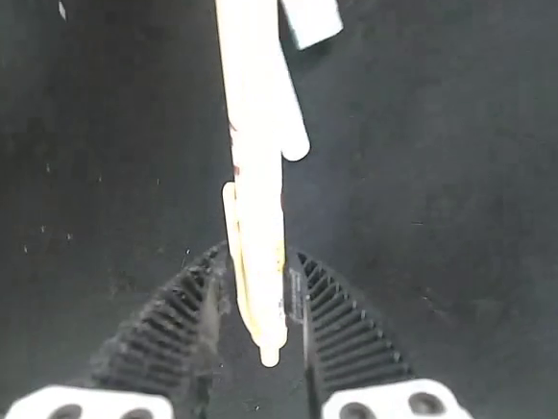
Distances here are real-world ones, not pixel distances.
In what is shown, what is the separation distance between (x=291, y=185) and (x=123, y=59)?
3.59 inches

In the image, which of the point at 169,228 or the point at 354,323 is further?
the point at 169,228

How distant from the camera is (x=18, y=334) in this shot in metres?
0.214

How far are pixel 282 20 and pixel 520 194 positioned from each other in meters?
0.144

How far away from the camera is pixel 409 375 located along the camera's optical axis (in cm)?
8.8

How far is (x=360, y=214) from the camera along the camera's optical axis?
213 millimetres

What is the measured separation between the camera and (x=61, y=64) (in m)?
0.183

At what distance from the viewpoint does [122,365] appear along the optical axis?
89mm

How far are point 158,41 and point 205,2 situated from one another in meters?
0.025

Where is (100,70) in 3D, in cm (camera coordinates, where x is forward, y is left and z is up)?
(18.5, 7.5, 5.9)

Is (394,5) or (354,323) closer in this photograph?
(354,323)

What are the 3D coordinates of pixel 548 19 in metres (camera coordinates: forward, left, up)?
(0.196, -0.123, 0.086)

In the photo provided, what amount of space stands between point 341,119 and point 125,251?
11.9 cm

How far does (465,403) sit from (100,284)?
0.688 feet

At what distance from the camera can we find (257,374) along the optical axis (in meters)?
0.231

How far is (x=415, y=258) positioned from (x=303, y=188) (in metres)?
0.070

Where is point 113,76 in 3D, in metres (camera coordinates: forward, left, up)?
(0.186, 0.070, 0.057)

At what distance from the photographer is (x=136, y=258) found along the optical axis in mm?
208

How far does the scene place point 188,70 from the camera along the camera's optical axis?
188 millimetres

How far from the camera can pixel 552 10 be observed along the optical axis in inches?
7.68
